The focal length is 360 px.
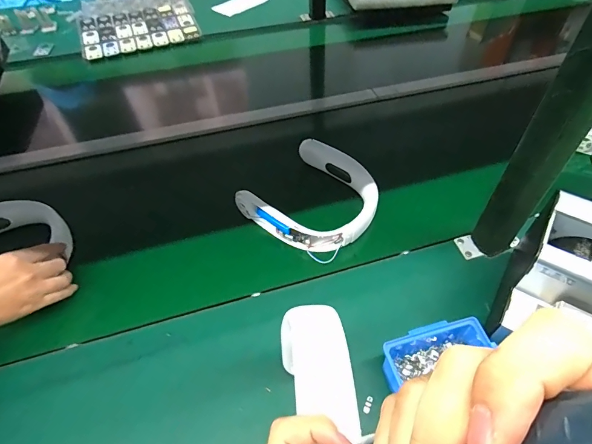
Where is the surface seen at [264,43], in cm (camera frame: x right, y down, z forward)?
(-10.0, -58.9, 121.0)

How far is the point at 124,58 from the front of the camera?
106.9 centimetres

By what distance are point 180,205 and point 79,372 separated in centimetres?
101.3

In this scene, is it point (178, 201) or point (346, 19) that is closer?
point (346, 19)

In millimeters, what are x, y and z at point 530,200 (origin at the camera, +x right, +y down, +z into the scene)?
(298, -27, 446)

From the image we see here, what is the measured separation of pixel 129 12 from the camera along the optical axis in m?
1.237

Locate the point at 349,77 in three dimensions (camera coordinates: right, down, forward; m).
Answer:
(0.203, -0.538, 1.344)

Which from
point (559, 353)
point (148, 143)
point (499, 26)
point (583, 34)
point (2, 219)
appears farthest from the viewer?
point (499, 26)

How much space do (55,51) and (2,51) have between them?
19.8cm

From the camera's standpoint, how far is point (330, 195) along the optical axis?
736mm

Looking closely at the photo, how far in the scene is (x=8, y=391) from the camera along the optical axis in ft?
1.507

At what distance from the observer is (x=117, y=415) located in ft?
1.489

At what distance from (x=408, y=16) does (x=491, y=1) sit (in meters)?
0.409

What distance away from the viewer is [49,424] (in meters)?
0.445

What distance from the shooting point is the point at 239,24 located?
126.4 centimetres

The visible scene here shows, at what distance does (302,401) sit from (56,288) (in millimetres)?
430

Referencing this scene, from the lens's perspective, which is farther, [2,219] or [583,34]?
[2,219]

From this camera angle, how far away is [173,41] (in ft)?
3.629

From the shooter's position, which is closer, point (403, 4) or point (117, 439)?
point (117, 439)

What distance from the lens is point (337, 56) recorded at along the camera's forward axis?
4.173 ft

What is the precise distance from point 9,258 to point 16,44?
3.148 ft

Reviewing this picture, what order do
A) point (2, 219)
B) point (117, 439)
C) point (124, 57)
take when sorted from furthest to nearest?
point (124, 57) → point (2, 219) → point (117, 439)

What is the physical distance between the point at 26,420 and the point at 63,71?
1047 millimetres
